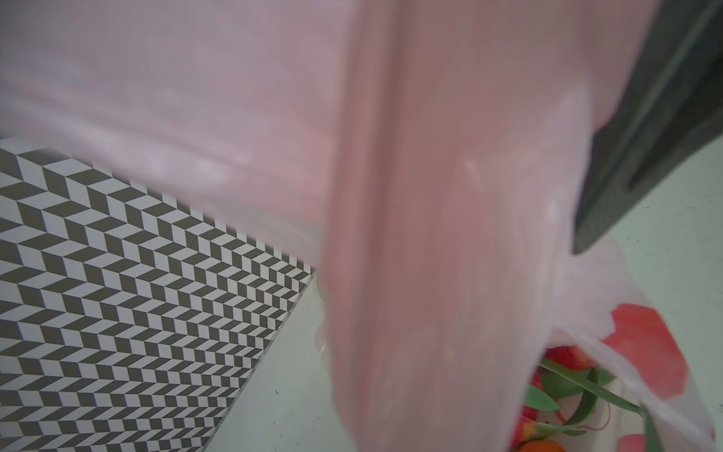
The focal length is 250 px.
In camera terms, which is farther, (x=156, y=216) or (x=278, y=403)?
(x=278, y=403)

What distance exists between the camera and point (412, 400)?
17.9 centimetres

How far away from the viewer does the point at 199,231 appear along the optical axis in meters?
0.454

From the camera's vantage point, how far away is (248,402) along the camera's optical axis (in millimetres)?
543

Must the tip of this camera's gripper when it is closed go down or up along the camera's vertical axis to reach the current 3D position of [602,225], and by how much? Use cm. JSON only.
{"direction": "up", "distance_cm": 5.7}

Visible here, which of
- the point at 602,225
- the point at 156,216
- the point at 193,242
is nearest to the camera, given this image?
the point at 602,225

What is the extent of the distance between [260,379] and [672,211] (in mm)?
727

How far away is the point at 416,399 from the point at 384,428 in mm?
124

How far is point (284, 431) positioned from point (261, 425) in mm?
74

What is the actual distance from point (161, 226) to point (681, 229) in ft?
2.306

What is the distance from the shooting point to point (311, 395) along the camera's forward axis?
454 millimetres

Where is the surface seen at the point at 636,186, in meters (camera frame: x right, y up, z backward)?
(0.061, 0.015, -0.063)

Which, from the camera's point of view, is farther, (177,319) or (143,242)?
(177,319)

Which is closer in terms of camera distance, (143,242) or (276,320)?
(143,242)

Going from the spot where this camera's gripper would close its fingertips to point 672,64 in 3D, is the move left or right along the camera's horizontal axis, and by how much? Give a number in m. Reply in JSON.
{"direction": "right", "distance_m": 0.055}

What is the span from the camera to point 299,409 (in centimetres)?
45.8

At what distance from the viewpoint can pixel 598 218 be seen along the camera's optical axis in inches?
2.83

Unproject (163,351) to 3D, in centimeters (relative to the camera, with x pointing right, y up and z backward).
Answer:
(-43.6, -18.8, -48.5)

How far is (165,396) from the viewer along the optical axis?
0.517 metres

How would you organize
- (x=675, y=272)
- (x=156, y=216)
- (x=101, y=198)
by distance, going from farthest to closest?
(x=156, y=216)
(x=101, y=198)
(x=675, y=272)

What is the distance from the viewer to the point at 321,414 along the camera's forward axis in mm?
427

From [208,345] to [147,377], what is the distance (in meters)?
0.103

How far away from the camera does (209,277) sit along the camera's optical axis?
1.611 ft

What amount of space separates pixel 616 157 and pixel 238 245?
56.7cm

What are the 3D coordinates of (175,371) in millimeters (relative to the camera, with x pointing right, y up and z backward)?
(-435, -236, -511)

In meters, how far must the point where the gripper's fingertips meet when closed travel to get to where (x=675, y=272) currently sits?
0.337

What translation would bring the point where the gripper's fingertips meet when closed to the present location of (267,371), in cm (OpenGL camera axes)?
(-26.4, -20.5, -45.5)
